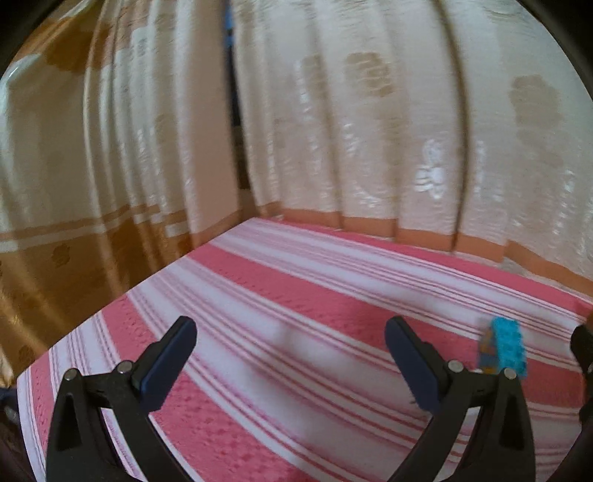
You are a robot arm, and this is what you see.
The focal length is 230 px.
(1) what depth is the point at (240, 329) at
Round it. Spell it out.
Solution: twenty-one centimetres
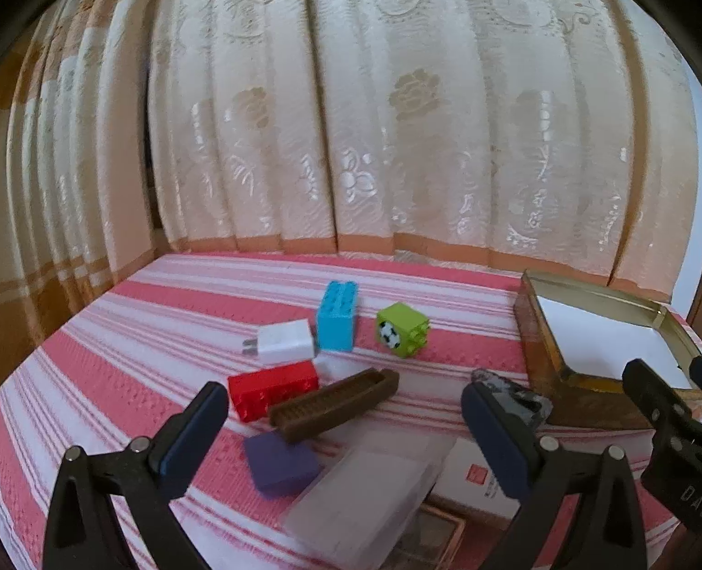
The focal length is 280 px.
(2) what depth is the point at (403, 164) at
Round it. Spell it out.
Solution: forty centimetres
